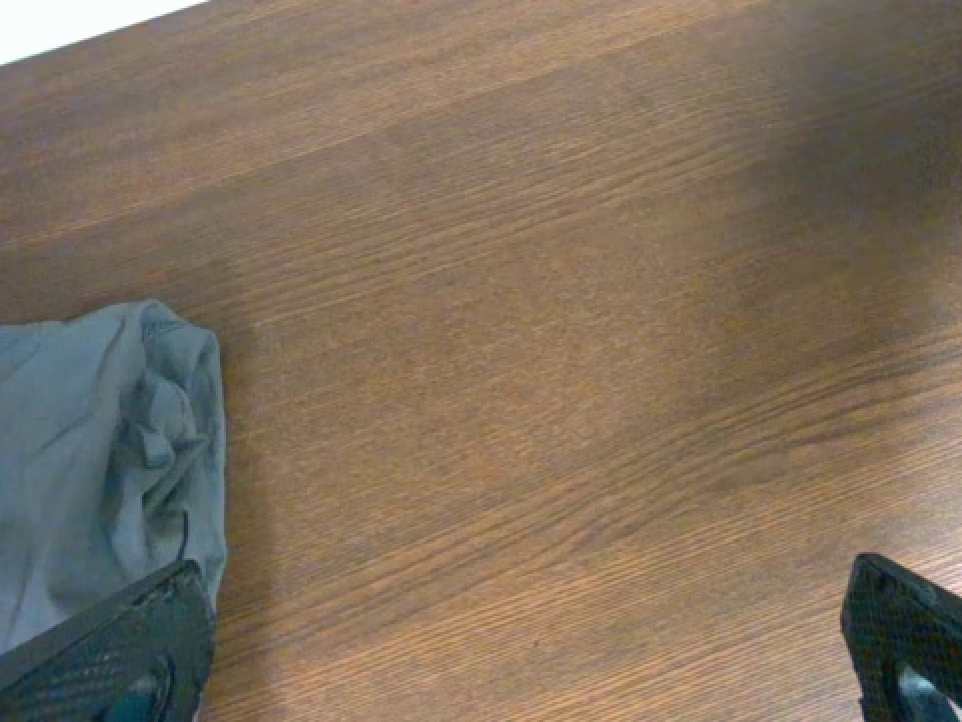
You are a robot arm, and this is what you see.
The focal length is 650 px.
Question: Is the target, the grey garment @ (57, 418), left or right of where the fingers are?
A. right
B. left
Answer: B.

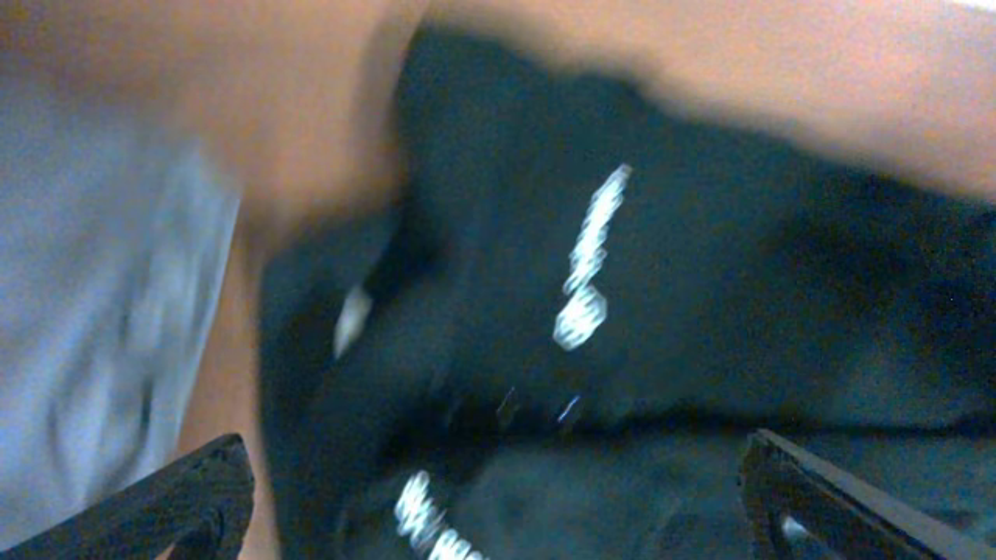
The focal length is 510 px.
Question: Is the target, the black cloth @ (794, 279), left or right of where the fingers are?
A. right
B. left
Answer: A.

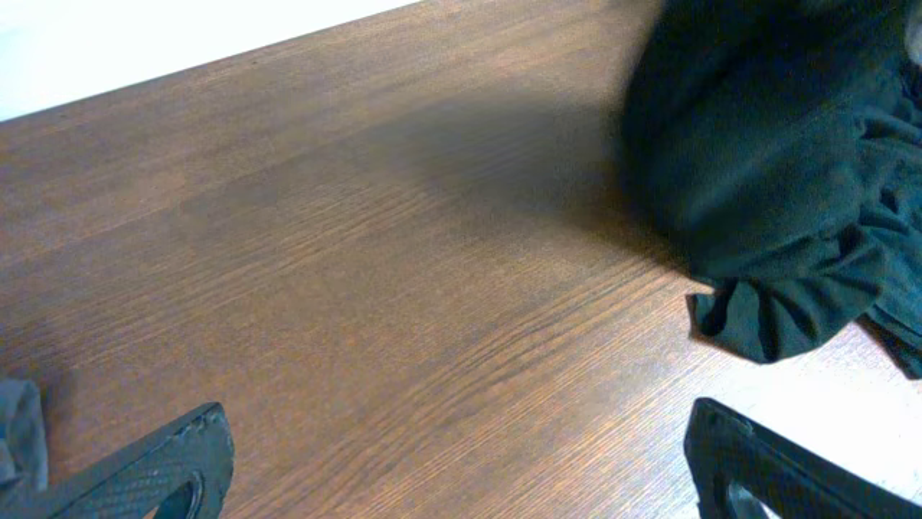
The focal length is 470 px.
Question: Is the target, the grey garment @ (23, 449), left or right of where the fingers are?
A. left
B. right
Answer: A.

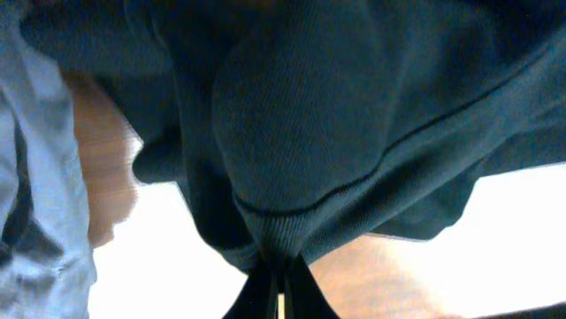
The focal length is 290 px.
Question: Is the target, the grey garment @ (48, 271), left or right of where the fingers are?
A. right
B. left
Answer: B.

